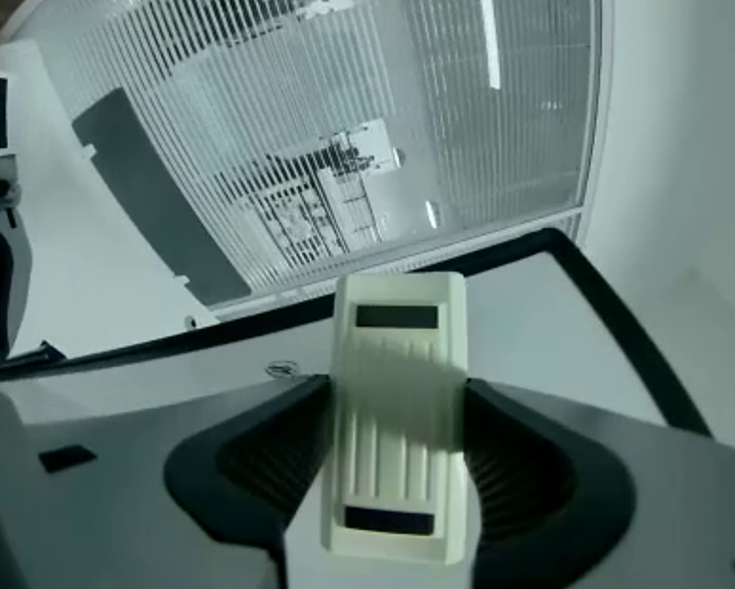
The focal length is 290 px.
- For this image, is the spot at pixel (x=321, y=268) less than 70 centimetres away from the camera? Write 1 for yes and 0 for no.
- 0
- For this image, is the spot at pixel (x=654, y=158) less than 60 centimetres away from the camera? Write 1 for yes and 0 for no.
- 0
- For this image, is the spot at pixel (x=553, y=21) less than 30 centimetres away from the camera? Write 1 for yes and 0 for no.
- 0
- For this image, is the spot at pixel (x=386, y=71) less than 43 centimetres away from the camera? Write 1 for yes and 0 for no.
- 0
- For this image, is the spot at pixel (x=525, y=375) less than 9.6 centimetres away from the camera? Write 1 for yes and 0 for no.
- 0
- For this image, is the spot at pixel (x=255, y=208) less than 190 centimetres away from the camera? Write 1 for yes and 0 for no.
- 1
